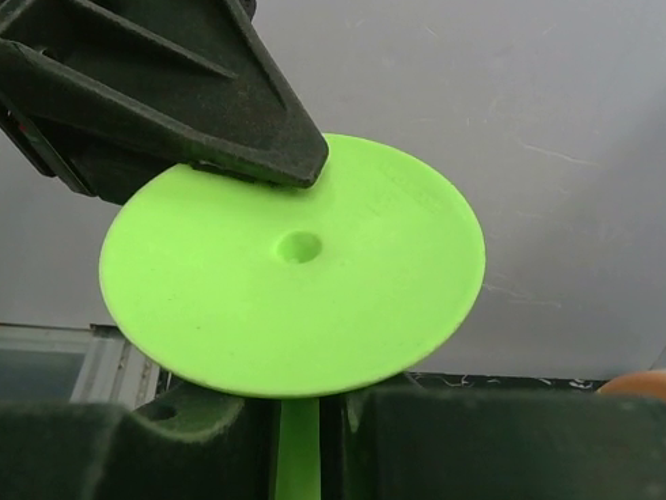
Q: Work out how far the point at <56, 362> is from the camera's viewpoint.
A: Close to 0.634 meters.
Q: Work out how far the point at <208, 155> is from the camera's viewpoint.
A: Close to 0.121 meters.
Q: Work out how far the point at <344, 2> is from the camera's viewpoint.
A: Close to 0.494 meters.
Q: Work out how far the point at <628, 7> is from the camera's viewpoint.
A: Close to 0.519 meters.
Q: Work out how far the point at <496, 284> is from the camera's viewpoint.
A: Close to 0.703 meters.
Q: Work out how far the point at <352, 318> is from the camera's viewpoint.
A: Close to 0.092 meters.
